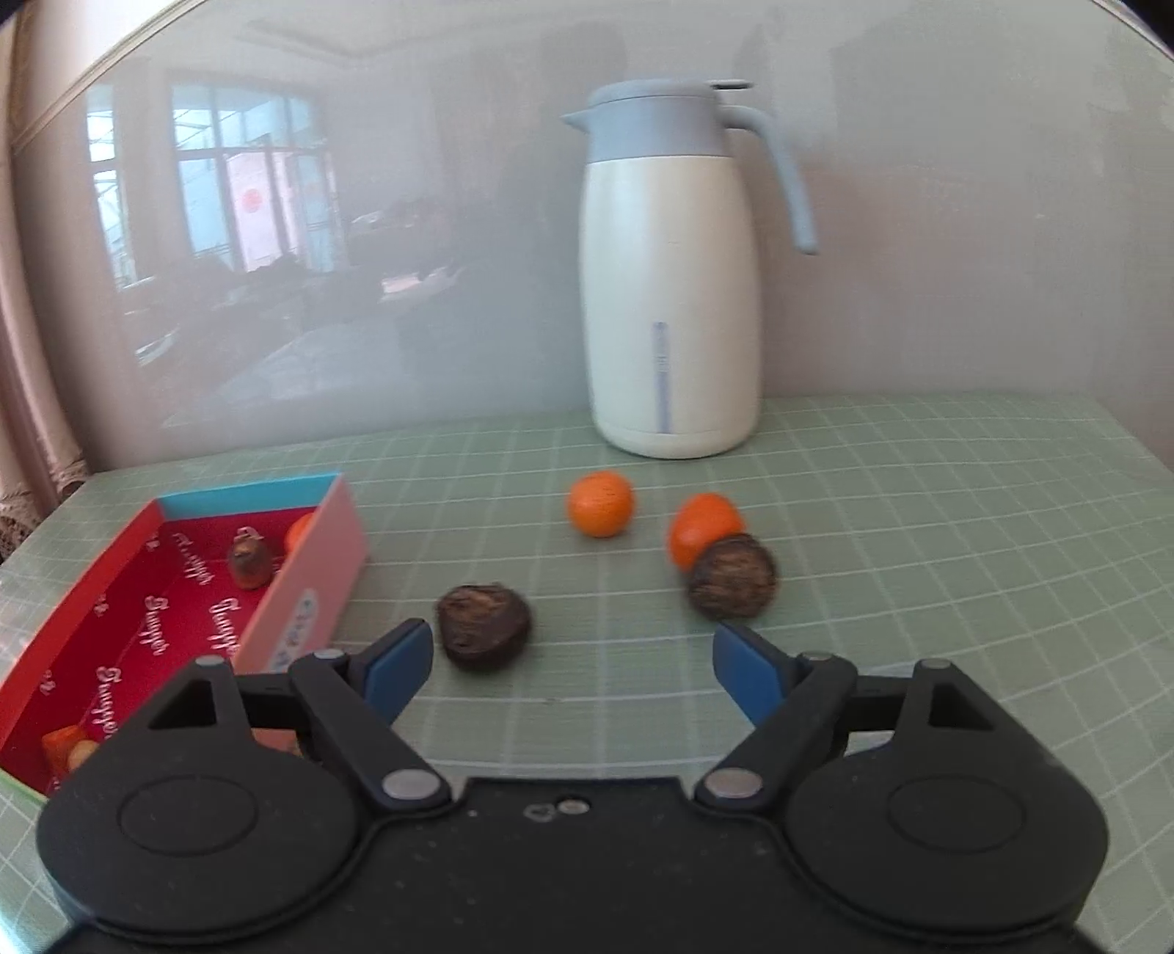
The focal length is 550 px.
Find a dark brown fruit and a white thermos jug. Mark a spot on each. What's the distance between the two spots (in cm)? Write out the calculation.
Dark brown fruit: pixel (735, 577), depth: about 23.5 cm
White thermos jug: pixel (666, 233), depth: about 31.3 cm
Gap in the image plane: about 20.3 cm
Depth gap = 31.3 - 23.5 = 7.8 cm
Straight-line distance = sqrt(gap in the image plane^2 + depth gap^2) = sqrt(20.3^2 + 7.8^2) = 21.7 cm
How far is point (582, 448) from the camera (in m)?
0.423
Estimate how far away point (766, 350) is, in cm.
46.8
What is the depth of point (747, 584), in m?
0.234
